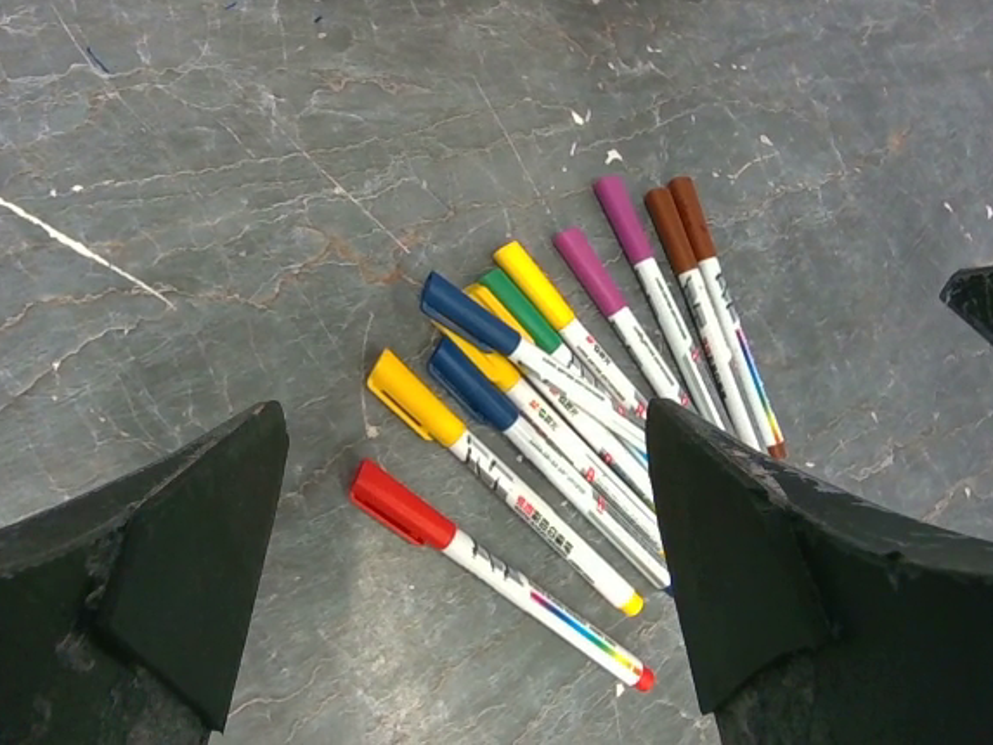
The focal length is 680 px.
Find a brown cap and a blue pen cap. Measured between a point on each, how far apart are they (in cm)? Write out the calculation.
Brown cap: pixel (683, 194), depth ≈ 32.4 cm
Blue pen cap: pixel (449, 364), depth ≈ 25.0 cm
Offset across the image ≈ 13.4 cm
Depth offset = 32.4 - 25.0 = 7.4 cm
Total distance = sqrt(offset across the image^2 + depth offset^2) = sqrt(13.4^2 + 7.4^2) = 15.3 cm
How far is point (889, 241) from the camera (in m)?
0.400
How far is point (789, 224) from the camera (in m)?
0.366
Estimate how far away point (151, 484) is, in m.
0.096
